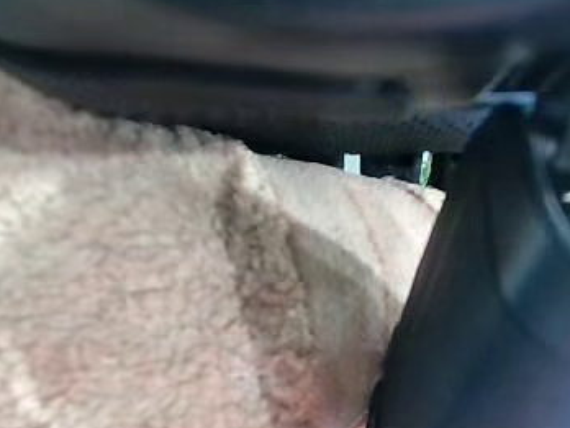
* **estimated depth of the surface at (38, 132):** 6.8 centimeters
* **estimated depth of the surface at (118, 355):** 6.5 centimeters
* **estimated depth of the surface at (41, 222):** 6.6 centimeters
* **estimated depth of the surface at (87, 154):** 6.9 centimeters
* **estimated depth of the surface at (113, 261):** 6.6 centimeters
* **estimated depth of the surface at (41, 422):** 6.3 centimeters
